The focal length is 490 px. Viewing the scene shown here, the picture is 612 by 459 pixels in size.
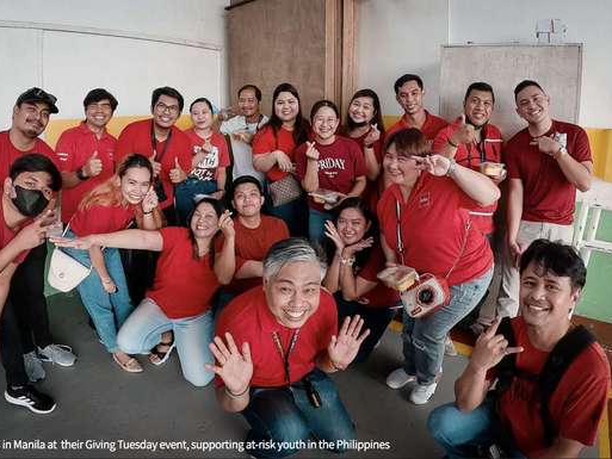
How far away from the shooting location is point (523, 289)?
1.83 m

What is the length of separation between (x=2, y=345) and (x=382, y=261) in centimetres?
217

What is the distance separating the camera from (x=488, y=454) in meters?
1.97

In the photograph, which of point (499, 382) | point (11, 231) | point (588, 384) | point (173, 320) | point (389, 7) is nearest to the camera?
point (588, 384)

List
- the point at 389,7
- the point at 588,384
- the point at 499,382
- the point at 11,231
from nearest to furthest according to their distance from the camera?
1. the point at 588,384
2. the point at 499,382
3. the point at 11,231
4. the point at 389,7

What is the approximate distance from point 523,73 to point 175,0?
3212mm

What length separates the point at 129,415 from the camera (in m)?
2.69

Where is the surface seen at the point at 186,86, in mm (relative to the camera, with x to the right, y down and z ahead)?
(-1192, -1429, 4847)

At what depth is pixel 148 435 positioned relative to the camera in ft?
8.28

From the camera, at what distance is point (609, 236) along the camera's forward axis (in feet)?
11.9

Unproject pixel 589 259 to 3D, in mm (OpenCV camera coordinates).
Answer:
(2108, 222, 3670)

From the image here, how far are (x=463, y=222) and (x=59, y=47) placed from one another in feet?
10.9

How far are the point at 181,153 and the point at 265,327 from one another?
6.43ft

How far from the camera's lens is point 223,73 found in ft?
17.4

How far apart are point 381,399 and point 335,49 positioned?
3113 mm

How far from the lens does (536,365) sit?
72.5 inches

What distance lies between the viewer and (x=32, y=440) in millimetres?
2463

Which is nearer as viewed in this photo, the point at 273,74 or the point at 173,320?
the point at 173,320

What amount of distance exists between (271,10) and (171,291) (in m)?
3.14

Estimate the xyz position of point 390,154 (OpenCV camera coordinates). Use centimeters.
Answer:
(45, -40, 258)

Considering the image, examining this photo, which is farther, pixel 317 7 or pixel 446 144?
pixel 317 7

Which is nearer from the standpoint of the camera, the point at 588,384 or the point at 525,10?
the point at 588,384

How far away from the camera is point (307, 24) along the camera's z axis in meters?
4.49
